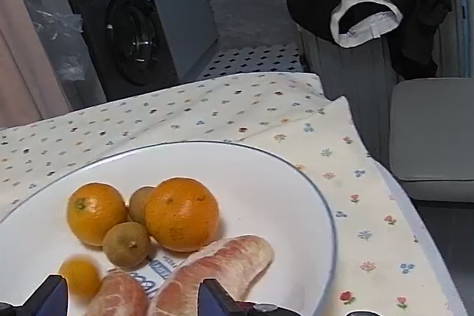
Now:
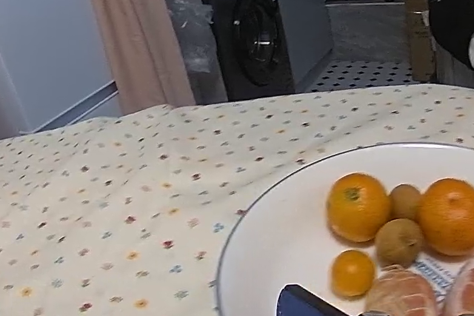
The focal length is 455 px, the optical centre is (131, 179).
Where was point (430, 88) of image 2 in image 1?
[236, 78]
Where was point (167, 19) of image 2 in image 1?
[34, 34]
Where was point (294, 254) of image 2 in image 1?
[38, 263]
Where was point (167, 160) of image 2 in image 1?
out of view
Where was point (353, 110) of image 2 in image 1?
[151, 112]
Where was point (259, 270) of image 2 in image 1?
out of view
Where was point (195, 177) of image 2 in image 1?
out of view
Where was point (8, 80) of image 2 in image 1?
out of view
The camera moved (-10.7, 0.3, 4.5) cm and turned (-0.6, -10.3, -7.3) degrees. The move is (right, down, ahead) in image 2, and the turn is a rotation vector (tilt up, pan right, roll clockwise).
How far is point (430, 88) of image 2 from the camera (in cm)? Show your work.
Match in image 1: (236, 78)
Lens distortion: too large to triangulate
Estimated depth ≈ 39.7 cm
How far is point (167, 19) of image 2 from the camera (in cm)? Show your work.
Match in image 1: (34, 34)
Lens distortion: too large to triangulate
Estimated depth ≈ 130.4 cm
